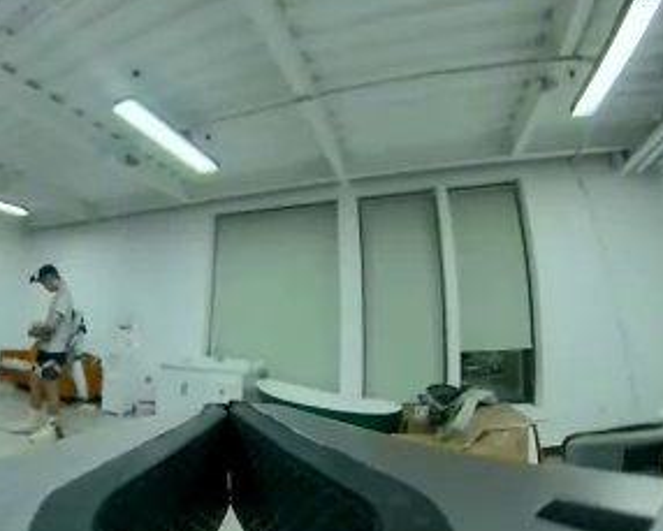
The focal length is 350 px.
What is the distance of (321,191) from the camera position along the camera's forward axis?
3838 mm

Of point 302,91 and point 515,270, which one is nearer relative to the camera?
point 302,91

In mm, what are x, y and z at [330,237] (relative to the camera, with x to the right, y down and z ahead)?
(-7, -293, 3791)

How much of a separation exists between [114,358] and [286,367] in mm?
2079

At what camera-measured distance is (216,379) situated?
3.130 m

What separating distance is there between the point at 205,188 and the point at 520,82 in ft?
10.706

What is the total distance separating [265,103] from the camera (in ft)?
8.264

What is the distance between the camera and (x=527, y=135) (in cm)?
292.5

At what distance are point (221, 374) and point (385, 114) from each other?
107.42 inches

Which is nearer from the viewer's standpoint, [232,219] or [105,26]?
[105,26]

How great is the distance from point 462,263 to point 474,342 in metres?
0.753

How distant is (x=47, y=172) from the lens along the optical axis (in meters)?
3.153

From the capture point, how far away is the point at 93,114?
2.280 m

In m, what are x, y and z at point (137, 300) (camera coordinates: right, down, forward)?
(-2.382, 0.485, 3.936)

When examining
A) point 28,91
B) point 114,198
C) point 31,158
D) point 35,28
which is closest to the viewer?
point 35,28

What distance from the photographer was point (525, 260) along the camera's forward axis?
3.475 m

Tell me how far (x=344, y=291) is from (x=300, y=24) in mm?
2474

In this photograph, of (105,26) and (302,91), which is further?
(302,91)

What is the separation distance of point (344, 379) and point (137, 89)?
317.4 cm

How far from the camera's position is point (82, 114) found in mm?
2236

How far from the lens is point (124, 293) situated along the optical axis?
3981mm

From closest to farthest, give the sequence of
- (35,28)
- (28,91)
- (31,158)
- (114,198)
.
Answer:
(35,28) → (28,91) → (31,158) → (114,198)

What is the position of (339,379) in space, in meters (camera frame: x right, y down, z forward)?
(0.107, 1.116, 3.505)
